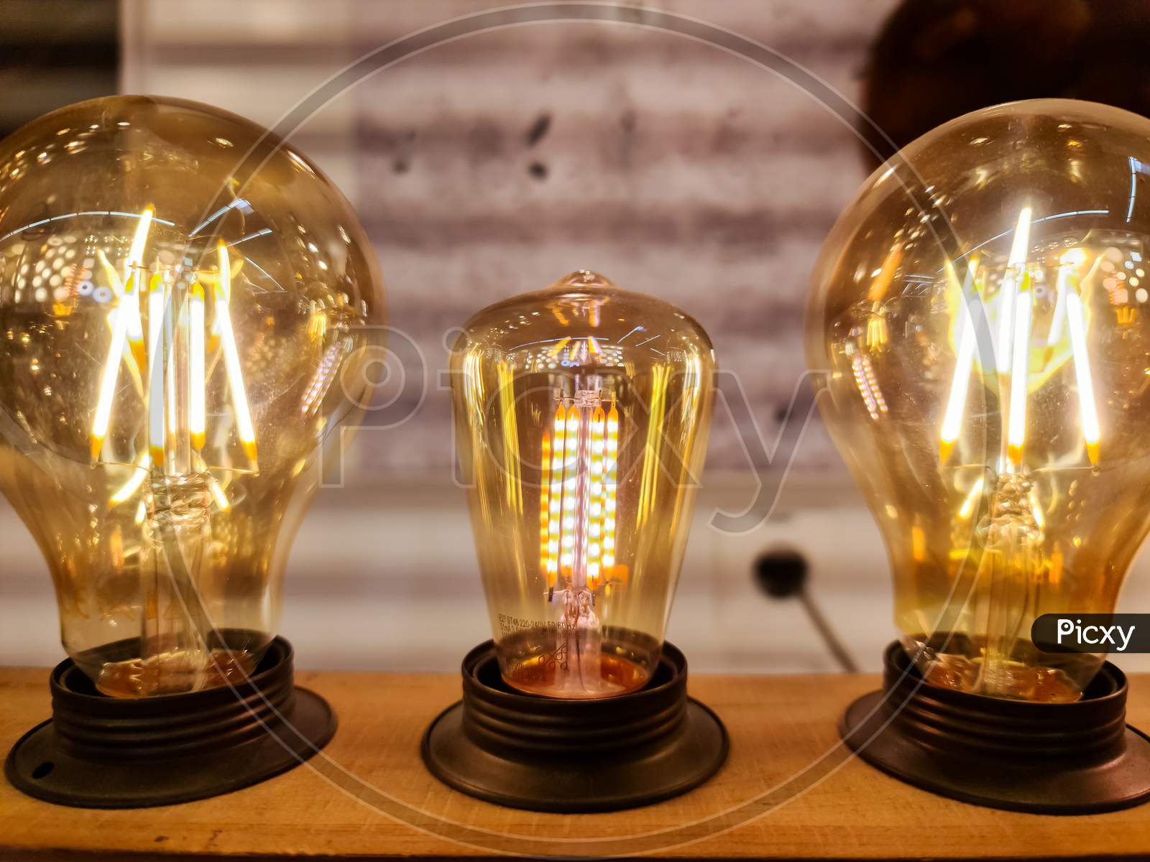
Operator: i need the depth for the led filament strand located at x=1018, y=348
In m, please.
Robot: 0.194 metres
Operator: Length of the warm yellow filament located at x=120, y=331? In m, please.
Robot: 0.043 metres
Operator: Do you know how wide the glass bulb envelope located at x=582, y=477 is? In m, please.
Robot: 0.041 metres
